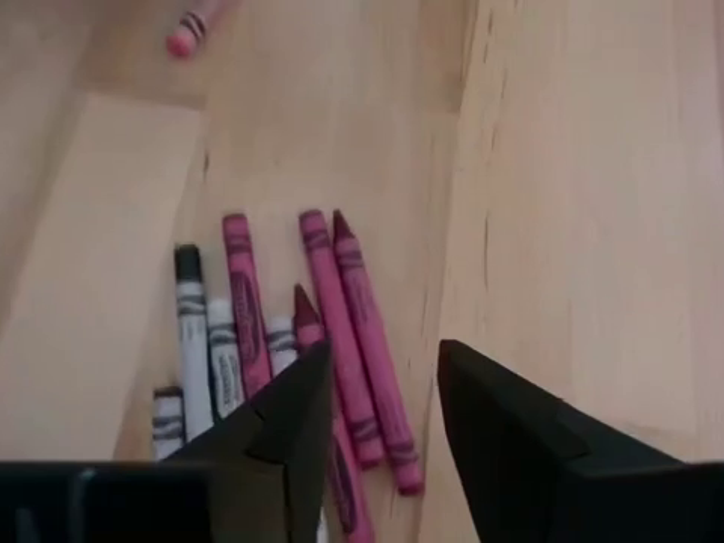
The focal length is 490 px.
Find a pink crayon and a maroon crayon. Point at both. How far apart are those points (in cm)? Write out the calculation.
Pink crayon: pixel (350, 371), depth ≈ 14.7 cm
Maroon crayon: pixel (246, 294), depth ≈ 15.1 cm
Offset across the image ≈ 3.9 cm
Depth offset = 15.1 - 14.7 = 0.4 cm
Distance = √(offset across the image² + depth offset²) = √(3.9² + 0.4²) = 3.9 cm
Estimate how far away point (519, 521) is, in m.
0.069
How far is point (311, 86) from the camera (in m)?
0.181
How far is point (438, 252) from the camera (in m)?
0.169
